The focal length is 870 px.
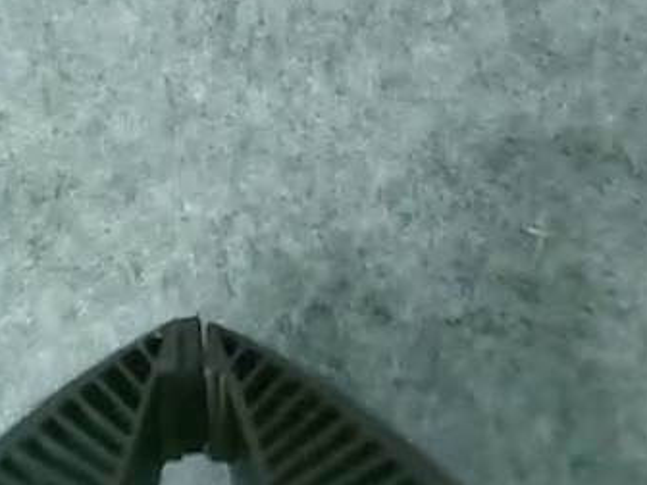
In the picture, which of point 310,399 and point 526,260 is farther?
point 526,260

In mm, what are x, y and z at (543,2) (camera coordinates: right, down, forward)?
(46, -50, 184)

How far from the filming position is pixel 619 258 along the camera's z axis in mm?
169

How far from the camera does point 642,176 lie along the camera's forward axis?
174 mm

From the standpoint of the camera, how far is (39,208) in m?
0.172

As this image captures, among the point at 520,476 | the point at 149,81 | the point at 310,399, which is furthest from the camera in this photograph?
the point at 149,81

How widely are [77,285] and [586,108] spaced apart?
4.21 inches

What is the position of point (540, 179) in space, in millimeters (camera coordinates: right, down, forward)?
(42, -12, 174)

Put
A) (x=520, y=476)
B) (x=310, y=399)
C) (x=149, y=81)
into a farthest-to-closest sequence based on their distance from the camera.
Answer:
(x=149, y=81) → (x=520, y=476) → (x=310, y=399)

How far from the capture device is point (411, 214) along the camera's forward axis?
0.564 ft

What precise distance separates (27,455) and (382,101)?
0.348 ft

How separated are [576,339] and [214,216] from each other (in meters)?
0.072

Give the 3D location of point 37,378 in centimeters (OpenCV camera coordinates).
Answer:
(-5.4, 2.6, 16.3)

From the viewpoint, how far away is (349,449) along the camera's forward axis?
10.2cm

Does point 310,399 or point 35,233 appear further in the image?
point 35,233

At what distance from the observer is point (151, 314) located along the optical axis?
0.546ft

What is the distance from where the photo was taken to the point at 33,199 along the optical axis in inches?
6.79

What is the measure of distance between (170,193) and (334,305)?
0.131 ft

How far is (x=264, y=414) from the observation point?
0.367ft

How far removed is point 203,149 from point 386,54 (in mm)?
43

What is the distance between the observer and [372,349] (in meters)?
0.165

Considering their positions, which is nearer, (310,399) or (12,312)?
(310,399)
